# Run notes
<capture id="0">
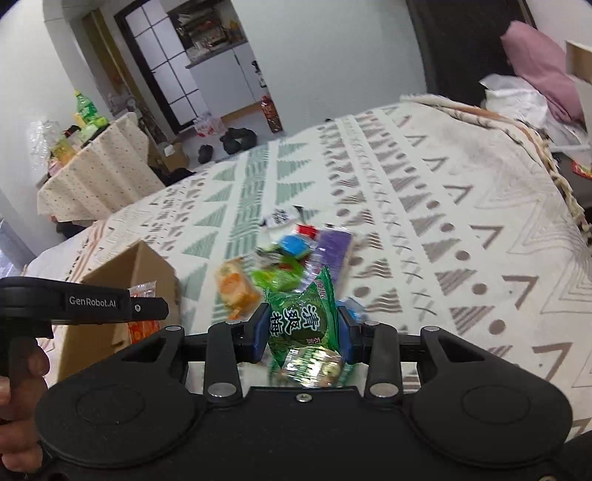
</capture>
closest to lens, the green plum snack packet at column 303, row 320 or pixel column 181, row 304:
The green plum snack packet at column 303, row 320.
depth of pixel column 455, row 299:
0.235 m.
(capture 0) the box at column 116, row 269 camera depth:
0.335 m.
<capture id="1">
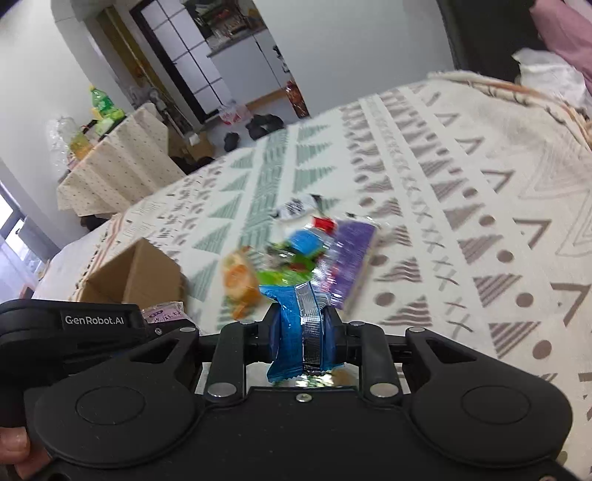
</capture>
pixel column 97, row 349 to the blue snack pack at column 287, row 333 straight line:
0.095 m.
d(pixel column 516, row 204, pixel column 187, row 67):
3.471 m.
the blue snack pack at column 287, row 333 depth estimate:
0.114 m.
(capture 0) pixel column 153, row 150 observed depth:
2.014 m.
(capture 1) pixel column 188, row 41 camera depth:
2.295 m.
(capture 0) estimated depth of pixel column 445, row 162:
0.374 m.
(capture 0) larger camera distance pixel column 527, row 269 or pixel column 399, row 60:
Pixel column 399, row 60.
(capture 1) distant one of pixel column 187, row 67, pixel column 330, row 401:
Pixel column 187, row 67.
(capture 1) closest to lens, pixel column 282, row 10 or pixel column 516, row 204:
Pixel column 516, row 204.
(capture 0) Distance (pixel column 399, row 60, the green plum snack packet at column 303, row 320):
1.627 m.
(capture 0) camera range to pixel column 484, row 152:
0.319 m.
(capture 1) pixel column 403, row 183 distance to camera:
0.320 m.
